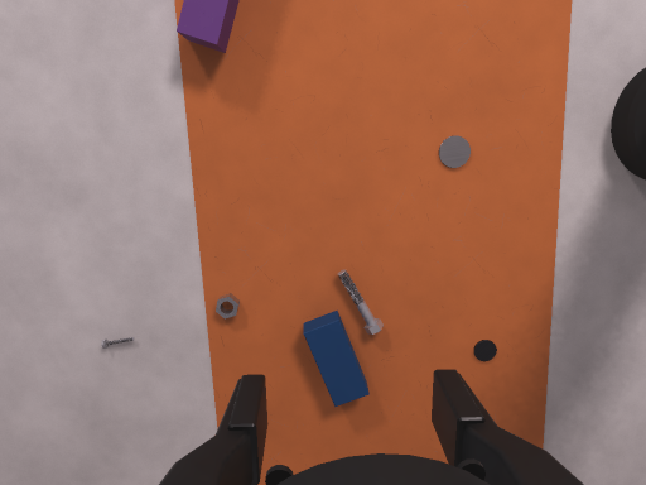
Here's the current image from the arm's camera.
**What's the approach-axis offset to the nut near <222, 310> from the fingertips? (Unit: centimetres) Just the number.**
21

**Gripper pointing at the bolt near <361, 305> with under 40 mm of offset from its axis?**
no

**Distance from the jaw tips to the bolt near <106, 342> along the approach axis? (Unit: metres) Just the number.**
0.21

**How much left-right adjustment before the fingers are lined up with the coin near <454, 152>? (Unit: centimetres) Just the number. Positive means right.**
+9

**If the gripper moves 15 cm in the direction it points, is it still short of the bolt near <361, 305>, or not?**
yes

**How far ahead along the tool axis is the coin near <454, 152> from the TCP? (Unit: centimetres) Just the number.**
22

